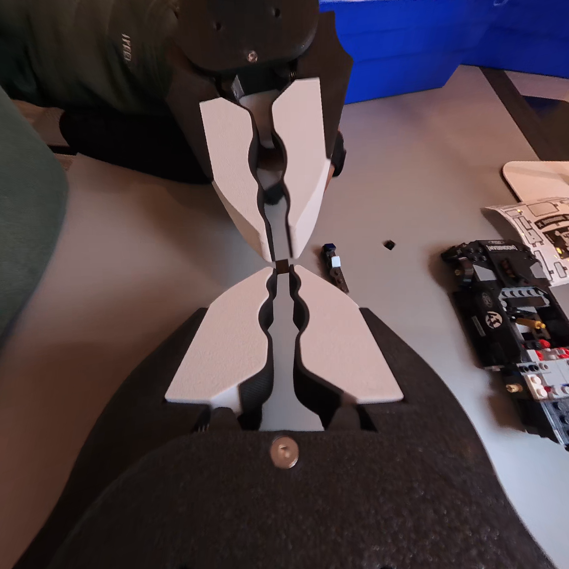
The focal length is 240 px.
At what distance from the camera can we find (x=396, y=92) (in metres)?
0.34

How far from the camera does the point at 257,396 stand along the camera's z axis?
0.236 ft

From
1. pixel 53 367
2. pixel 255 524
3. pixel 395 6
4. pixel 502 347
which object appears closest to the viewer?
pixel 255 524

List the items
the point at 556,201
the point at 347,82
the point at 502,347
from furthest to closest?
the point at 556,201
the point at 502,347
the point at 347,82

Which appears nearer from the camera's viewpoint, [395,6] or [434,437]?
[434,437]

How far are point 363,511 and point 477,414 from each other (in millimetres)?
194

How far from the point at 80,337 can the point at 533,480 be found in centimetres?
32.7

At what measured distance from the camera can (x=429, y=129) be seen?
32.6 cm

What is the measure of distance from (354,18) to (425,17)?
9.4 centimetres

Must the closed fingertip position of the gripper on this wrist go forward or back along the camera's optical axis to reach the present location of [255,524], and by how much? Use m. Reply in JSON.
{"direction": "back", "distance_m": 0.104}

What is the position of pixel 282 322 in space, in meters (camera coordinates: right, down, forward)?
(-0.001, 0.030, 0.190)

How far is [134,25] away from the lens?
7.48 inches

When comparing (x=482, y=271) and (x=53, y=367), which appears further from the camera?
(x=482, y=271)

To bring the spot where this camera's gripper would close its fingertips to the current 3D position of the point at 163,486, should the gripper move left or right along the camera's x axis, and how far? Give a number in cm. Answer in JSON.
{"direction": "left", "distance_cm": 2.2}

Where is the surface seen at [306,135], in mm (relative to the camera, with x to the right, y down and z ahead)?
(12, -78, 125)

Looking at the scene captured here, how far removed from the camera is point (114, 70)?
0.687 feet

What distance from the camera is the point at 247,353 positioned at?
0.08m

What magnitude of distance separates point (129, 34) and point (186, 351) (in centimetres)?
27.0

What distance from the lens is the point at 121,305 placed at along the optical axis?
7.17 inches

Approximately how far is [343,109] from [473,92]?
23.8cm

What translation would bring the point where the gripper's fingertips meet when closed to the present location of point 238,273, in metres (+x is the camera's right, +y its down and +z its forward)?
(-0.039, -0.002, 0.060)

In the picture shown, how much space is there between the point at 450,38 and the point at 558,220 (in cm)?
25.8

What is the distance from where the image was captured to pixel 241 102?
145mm

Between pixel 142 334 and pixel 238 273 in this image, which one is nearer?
pixel 142 334

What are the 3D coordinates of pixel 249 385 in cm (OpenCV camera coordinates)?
(-1.0, 2.9, 6.8)

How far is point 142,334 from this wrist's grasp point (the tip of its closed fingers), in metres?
0.12

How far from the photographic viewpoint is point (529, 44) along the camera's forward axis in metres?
0.39
